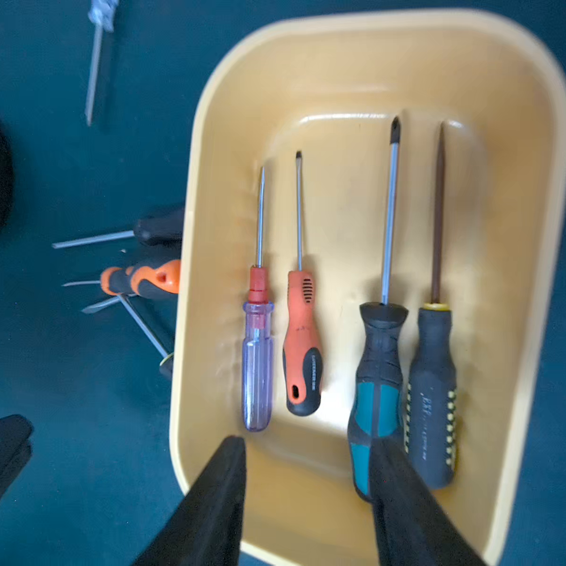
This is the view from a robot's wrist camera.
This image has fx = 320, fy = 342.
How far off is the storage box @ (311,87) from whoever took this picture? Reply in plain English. Estimated at 0.188 m.
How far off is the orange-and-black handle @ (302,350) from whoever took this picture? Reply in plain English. Estimated at 0.199 m.
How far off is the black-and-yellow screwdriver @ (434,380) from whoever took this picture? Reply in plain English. Estimated at 0.178 m.
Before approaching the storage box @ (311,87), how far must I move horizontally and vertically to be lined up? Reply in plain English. Shift 0.005 m to the right and 0.099 m up.
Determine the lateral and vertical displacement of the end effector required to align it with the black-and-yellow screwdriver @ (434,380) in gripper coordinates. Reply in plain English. Aligning the claw with the black-and-yellow screwdriver @ (434,380) in the gripper frame takes 0.074 m to the right and 0.039 m down.
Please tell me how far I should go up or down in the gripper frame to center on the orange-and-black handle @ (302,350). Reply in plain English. The gripper's vertical error to the orange-and-black handle @ (302,350), expressed in its own frame, is 0.038 m down.
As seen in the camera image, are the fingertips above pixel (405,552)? Yes.
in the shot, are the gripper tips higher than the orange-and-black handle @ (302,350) No.
